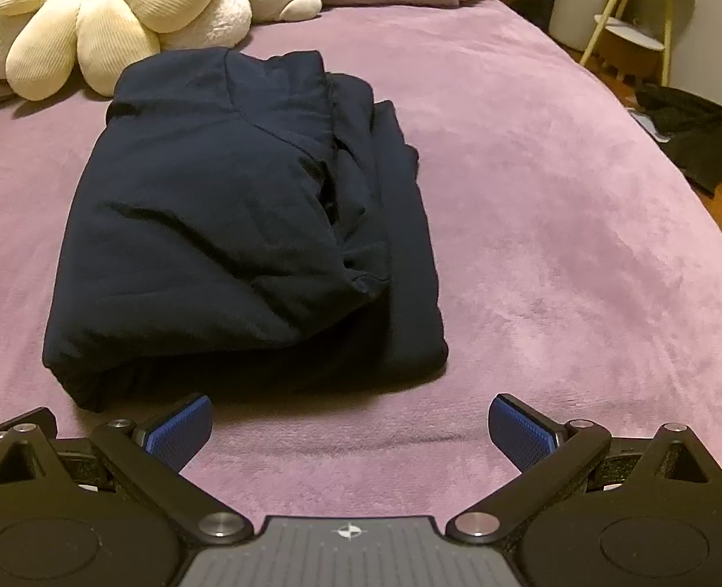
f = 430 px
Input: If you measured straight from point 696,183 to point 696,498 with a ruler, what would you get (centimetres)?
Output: 180.0 cm
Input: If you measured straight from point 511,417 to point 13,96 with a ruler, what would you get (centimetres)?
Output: 103.4 cm
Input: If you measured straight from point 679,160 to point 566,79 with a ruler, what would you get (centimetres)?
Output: 118.3 cm
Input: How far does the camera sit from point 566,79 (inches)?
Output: 22.0 in
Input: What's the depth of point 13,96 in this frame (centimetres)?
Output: 62.5 cm
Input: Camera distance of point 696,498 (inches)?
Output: 2.0 in
